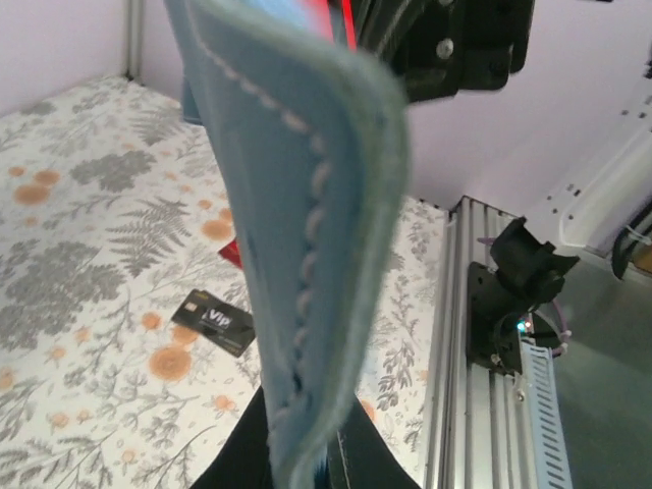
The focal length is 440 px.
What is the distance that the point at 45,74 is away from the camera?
2.262ft

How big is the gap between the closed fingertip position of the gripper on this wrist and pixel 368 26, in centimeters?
12.7

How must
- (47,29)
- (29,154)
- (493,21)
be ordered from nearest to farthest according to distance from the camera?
(493,21) < (29,154) < (47,29)

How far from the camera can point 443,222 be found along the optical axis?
0.797m

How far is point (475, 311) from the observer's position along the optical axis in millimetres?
625

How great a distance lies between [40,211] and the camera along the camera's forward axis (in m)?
0.523

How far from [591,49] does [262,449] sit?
824 mm

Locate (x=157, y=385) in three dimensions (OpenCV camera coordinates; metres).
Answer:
(-0.161, 0.135, 0.411)

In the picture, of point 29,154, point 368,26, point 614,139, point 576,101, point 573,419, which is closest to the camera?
point 368,26

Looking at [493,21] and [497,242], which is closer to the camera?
[493,21]

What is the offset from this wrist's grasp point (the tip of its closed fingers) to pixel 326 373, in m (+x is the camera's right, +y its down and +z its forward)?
(0.004, -0.014, -0.027)

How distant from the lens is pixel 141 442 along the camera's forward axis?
0.369 m

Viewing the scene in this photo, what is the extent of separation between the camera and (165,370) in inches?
16.73

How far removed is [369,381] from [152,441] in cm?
23.3

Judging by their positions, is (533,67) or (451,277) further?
(533,67)

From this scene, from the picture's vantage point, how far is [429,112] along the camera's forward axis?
0.807 metres

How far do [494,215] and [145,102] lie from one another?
27.23 inches

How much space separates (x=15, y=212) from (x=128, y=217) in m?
0.130

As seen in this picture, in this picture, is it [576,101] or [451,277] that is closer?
[451,277]

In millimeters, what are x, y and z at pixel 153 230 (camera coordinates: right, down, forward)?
(-225, -18, 561)

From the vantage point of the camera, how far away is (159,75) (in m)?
0.891

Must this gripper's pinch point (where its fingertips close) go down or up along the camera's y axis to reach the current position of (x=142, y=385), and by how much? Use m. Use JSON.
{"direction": "down", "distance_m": 0.099}

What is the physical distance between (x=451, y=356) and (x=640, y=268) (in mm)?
539

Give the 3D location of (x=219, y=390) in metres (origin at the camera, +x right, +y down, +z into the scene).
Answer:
(-0.105, 0.144, 0.428)

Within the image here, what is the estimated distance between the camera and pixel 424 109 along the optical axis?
2.645ft

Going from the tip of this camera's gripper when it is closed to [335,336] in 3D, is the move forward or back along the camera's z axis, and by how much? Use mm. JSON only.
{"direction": "back", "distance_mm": 29}

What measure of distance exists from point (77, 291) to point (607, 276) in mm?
851
